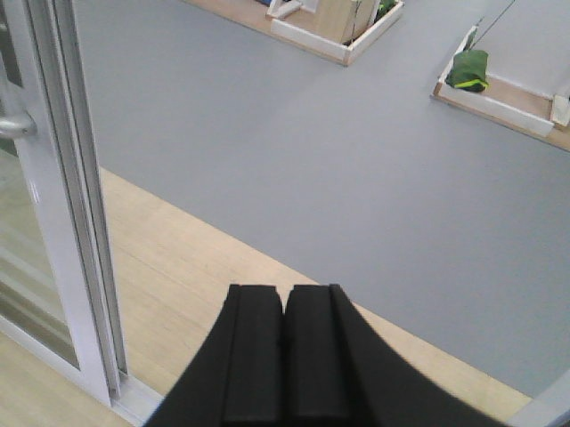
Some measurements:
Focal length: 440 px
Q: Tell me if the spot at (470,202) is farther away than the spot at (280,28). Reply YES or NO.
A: NO
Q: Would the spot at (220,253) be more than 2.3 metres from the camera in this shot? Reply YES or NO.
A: NO
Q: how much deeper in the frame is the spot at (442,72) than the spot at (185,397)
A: Approximately 2.66 metres
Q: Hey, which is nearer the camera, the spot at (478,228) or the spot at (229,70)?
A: The spot at (478,228)
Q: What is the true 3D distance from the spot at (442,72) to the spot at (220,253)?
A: Approximately 2.03 metres
